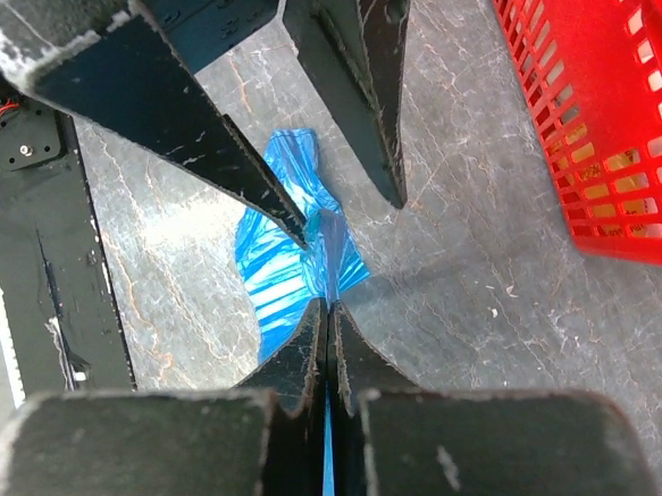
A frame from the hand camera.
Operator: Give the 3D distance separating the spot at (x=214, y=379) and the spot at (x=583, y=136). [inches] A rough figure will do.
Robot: 15
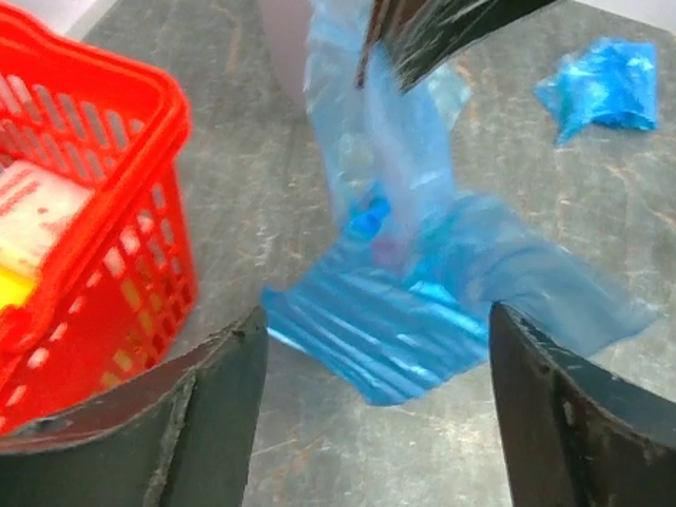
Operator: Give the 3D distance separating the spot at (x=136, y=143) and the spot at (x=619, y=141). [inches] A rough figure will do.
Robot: 20
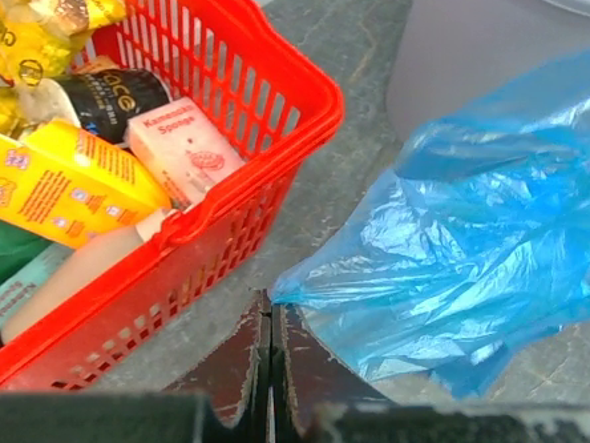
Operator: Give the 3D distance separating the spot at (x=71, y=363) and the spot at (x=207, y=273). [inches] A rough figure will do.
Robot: 5
